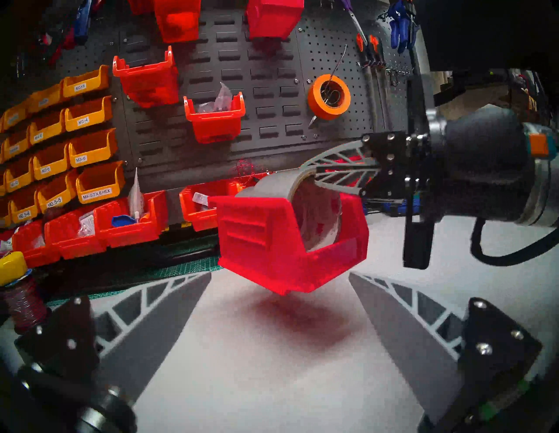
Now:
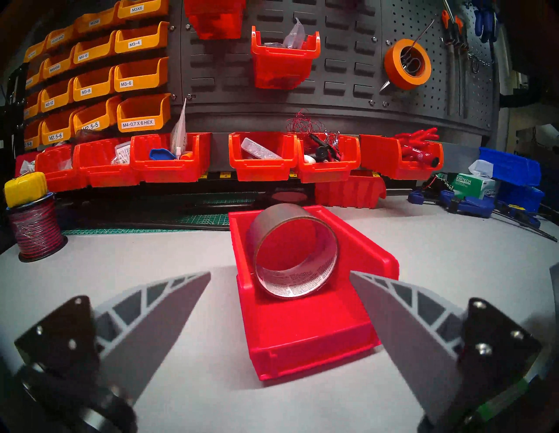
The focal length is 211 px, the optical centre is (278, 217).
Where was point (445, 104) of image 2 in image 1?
[370, 123]
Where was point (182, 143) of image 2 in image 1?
[139, 206]
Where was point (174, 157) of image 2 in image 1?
[134, 221]
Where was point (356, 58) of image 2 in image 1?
[283, 101]
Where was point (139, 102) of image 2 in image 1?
[95, 173]
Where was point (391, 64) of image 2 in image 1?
[313, 101]
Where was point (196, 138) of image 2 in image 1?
[151, 200]
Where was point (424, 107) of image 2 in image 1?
[351, 131]
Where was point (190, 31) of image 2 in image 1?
[131, 102]
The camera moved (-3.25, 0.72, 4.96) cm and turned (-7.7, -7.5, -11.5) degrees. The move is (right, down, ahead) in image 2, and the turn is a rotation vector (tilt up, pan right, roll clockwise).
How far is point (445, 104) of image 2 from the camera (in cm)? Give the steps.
Same point in image 1: (370, 123)
Lens distortion: too large to triangulate
Depth by eye ~ 50.2 cm
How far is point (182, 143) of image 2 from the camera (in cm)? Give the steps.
Same point in image 1: (139, 206)
Lens distortion: too large to triangulate
Depth by eye ~ 33.3 cm
